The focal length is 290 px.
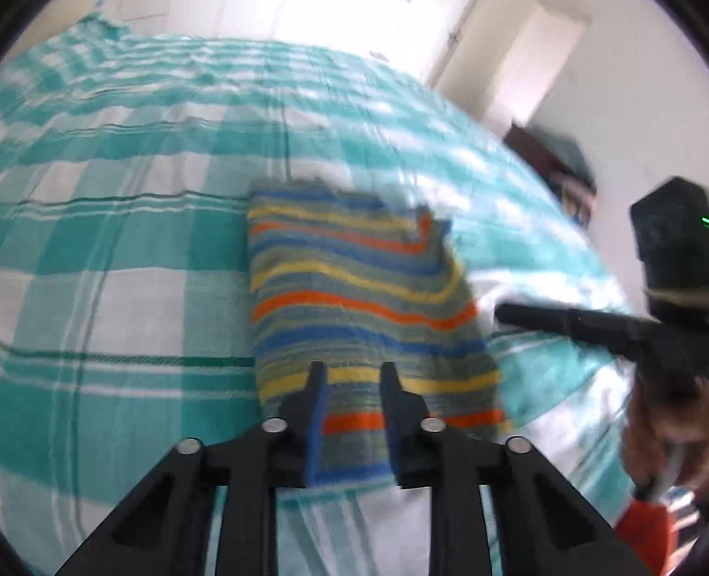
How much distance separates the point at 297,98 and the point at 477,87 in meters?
2.83

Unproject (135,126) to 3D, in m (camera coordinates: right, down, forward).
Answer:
(-0.341, -0.258, 0.297)

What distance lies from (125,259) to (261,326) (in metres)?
0.15

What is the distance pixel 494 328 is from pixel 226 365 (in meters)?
0.26

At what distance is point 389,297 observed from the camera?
0.791 feet

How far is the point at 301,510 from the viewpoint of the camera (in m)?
0.13

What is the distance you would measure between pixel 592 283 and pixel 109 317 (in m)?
0.78

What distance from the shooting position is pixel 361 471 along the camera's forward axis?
0.434 feet

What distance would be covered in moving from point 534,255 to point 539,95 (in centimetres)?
237.5

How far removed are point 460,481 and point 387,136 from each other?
0.54m

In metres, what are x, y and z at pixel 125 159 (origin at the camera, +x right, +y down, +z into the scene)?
(-0.298, -0.171, 0.258)

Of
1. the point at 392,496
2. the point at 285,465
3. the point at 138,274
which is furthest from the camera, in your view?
the point at 138,274

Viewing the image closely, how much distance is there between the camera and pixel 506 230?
419mm

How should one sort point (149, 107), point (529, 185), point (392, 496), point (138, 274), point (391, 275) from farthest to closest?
point (529, 185), point (149, 107), point (391, 275), point (138, 274), point (392, 496)

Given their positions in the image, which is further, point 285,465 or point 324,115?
point 324,115

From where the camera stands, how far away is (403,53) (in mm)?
1604

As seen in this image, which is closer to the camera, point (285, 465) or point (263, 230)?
point (285, 465)

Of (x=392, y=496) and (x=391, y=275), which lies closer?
(x=392, y=496)

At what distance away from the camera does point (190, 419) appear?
0.14m

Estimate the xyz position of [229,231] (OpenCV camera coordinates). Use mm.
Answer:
(-117, -54, 248)

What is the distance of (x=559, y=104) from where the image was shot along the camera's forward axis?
4.750 ft

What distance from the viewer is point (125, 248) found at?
0.649 feet

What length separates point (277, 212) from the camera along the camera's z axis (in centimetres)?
25.3
